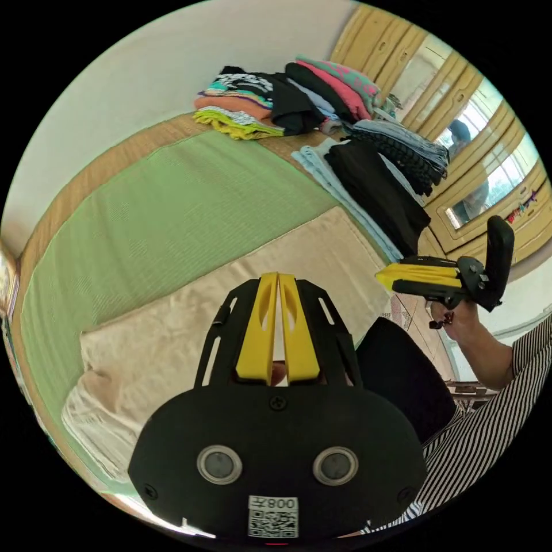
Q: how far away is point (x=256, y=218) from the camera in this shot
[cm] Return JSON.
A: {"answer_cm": 45.1}
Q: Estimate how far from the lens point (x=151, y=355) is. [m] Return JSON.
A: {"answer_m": 0.267}
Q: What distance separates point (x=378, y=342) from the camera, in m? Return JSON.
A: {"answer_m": 0.390}
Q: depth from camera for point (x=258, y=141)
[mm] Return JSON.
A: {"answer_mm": 579}
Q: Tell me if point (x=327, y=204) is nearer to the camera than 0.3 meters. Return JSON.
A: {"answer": false}
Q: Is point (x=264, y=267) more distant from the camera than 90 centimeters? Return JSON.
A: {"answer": false}
